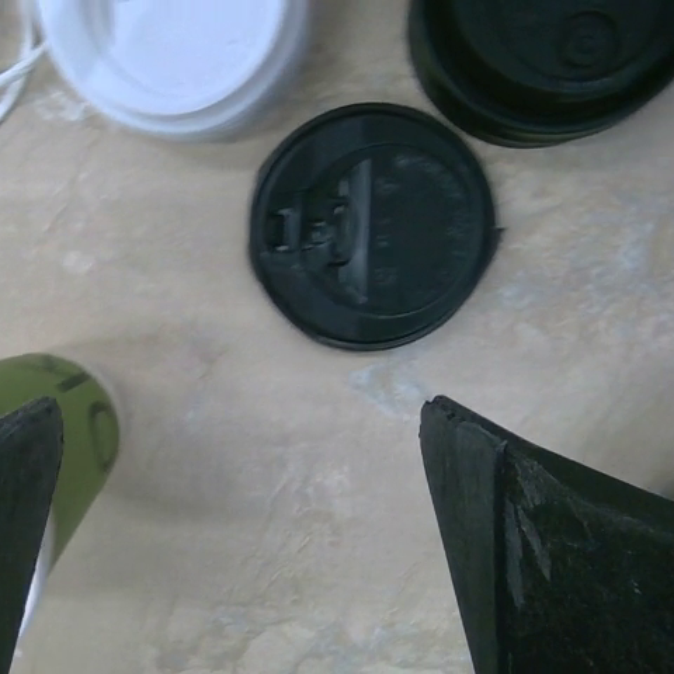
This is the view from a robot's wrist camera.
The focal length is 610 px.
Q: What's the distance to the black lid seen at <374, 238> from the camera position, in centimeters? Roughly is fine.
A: About 22 cm.
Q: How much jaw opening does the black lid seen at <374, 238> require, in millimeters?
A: About 86 mm.
